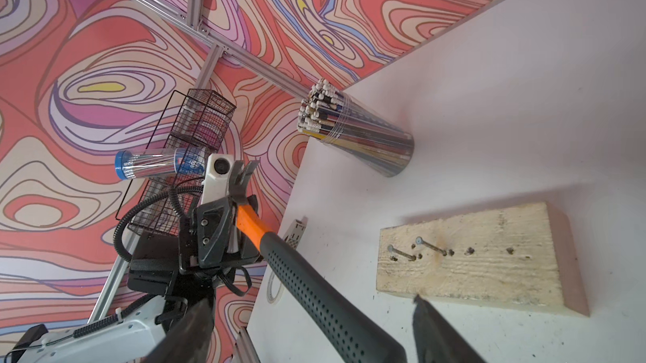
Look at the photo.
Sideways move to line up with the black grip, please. Right 2.4 cm
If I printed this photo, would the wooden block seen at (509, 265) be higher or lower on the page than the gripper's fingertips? Higher
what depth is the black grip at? Approx. 11.5 cm
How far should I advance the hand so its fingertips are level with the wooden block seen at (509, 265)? Approx. 11.8 cm
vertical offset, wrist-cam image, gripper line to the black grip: Down 3.1 cm
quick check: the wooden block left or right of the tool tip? Right
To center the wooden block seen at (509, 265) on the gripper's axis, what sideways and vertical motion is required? Right 17.6 cm, down 9.9 cm
